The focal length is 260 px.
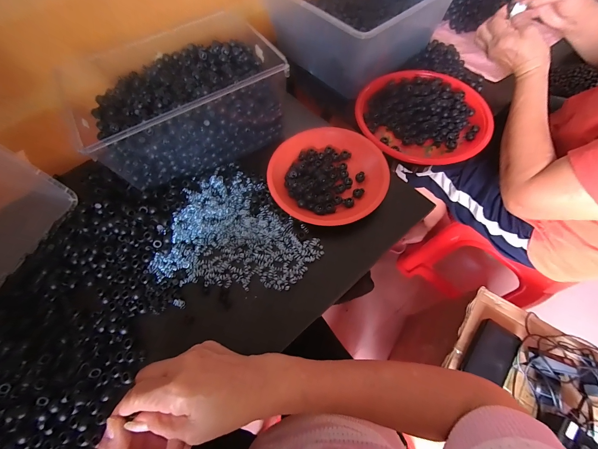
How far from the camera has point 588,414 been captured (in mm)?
507

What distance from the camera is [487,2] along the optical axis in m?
0.669

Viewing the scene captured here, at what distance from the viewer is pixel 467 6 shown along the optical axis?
661mm

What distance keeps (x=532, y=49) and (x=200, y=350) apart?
0.697m

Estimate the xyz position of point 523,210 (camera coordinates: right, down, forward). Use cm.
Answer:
(41.7, -2.7, 48.6)

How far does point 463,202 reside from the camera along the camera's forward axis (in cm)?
66.1

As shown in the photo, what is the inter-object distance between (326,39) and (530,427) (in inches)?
23.84

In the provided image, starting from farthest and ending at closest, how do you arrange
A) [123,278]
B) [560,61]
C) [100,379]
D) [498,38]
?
[560,61] → [498,38] → [123,278] → [100,379]

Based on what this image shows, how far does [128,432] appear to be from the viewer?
0.770ft

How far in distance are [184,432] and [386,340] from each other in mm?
975

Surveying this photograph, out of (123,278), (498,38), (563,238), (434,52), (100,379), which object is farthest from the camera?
(434,52)

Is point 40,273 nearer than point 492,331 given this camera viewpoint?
Yes

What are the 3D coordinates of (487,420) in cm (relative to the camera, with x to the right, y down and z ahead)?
(16.1, 16.7, 22.4)

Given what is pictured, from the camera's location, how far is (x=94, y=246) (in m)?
0.396

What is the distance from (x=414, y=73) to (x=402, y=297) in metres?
0.817

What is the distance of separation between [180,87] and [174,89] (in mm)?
10

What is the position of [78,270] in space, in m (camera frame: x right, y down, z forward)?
(-0.328, 0.068, 0.390)

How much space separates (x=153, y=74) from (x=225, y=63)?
12.0cm

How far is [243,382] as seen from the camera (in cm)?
23.9

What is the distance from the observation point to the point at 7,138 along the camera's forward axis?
2.068 ft

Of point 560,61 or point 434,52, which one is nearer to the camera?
point 434,52

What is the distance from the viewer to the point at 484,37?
1.647ft

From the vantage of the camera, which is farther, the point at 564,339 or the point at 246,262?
the point at 564,339
